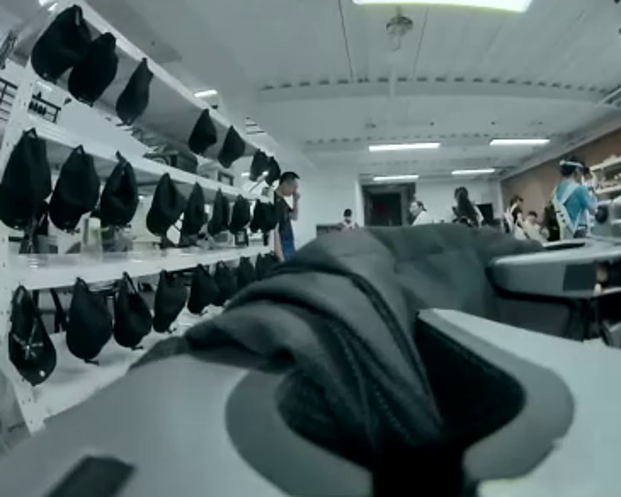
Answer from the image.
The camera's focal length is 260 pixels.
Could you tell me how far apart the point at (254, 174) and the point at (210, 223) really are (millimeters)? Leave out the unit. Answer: 649
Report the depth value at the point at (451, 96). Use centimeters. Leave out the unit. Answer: 232.9
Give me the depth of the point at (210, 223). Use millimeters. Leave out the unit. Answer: 1564
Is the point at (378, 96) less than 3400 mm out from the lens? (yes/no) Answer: yes
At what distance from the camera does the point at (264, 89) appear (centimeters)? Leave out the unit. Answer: 292.0
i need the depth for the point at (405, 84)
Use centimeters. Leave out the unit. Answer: 244.6
